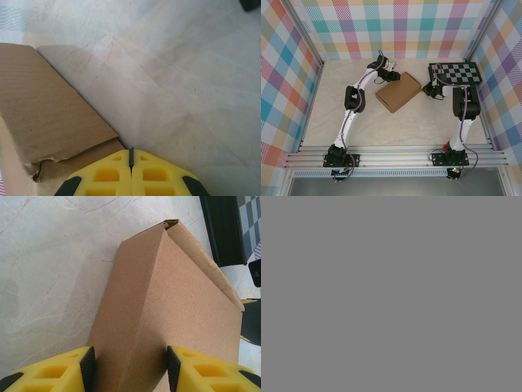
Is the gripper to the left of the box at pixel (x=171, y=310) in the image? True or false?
true
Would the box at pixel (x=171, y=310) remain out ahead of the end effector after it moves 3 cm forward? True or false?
false
